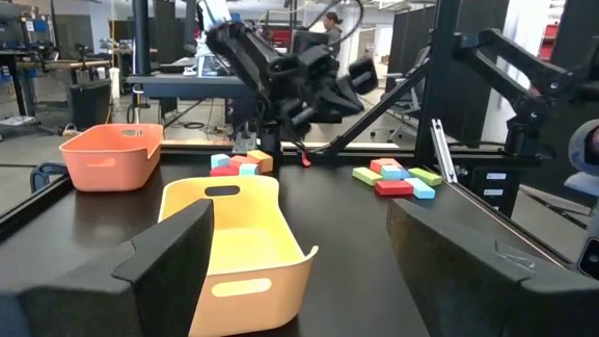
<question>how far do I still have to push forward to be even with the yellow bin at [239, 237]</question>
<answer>About 29.1 centimetres</answer>
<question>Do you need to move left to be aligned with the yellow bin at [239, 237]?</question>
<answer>Yes</answer>
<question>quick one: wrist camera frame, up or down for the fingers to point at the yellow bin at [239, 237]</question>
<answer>Down</answer>
